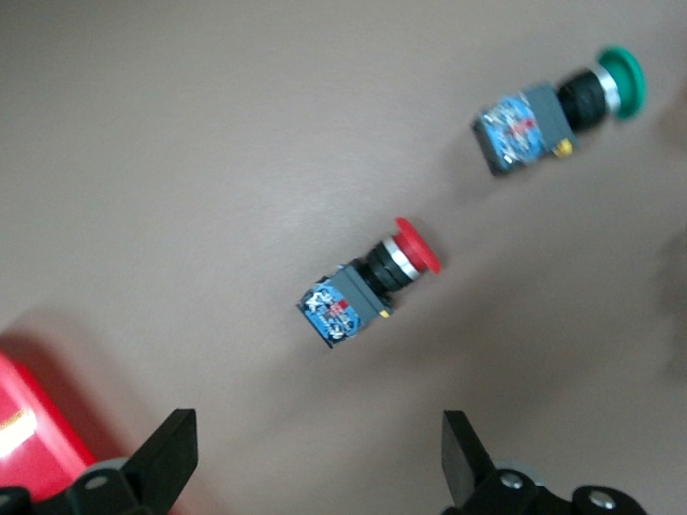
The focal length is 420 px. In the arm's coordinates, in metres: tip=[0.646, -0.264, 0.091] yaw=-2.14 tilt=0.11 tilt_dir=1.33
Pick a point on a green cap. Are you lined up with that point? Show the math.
Green cap: at (616, 59)
Where the gripper would land: (346, 342)
Offset right in the picture ≈ 0.141 m
Offset up in the picture ≈ 0.154 m
Picture right, in the arm's axes = (cos(yaw), sin(yaw)) = (cos(-2.14), sin(-2.14)) = (-0.539, -0.842)
Picture up, in the arm's axes = (-sin(yaw), cos(yaw)) = (0.842, -0.539)
Move = offset right × picture right + offset up × picture up = 0.141 × (-0.539, -0.842) + 0.154 × (0.842, -0.539) = (0.054, -0.202) m
Goal = tip + move = (0.646, -0.264) + (0.054, -0.202) = (0.700, -0.466) m
Length of the move = √(0.054² + (-0.202)²) = 0.209 m
Lined up (within 0.02 m)? 0.209 ≥ 0.02, so no
